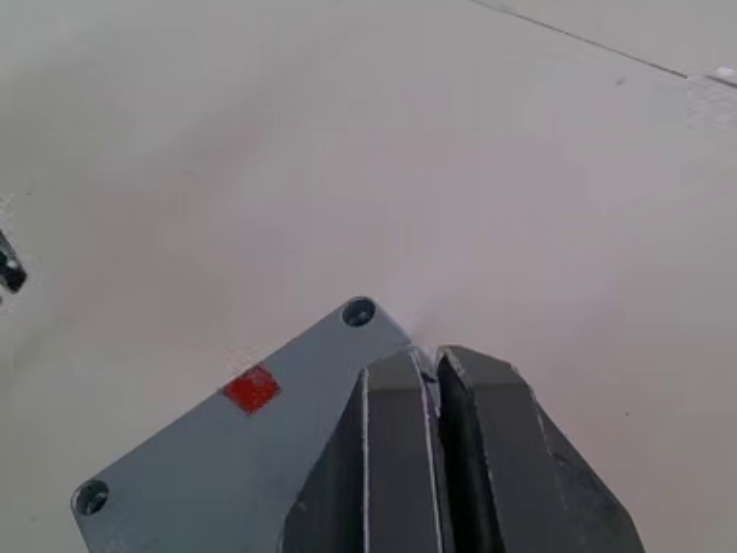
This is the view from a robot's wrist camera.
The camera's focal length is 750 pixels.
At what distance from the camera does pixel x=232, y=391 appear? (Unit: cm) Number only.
14.7
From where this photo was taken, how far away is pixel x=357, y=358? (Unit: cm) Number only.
14.7
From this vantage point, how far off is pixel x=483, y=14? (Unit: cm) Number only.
32.9
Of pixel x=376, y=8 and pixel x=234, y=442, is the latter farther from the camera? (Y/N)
N
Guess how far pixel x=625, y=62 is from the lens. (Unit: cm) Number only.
28.3
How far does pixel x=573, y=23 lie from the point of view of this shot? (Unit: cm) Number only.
30.8
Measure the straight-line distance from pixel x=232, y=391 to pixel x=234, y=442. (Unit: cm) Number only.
1.2
